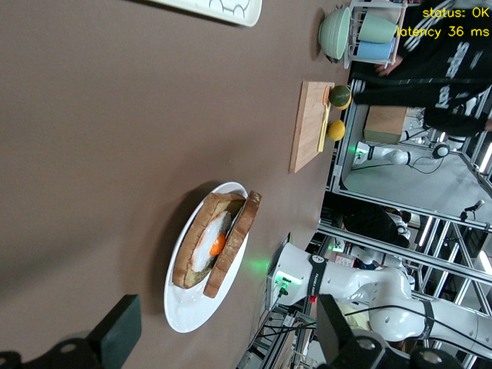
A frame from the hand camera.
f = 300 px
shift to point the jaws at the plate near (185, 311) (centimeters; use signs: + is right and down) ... (-7.9, 13.4)
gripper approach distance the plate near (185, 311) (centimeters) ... 24.4
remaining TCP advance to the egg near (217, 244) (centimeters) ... 22.2
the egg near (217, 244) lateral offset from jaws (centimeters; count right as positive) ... -3.1
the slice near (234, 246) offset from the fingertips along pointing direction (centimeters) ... 21.1
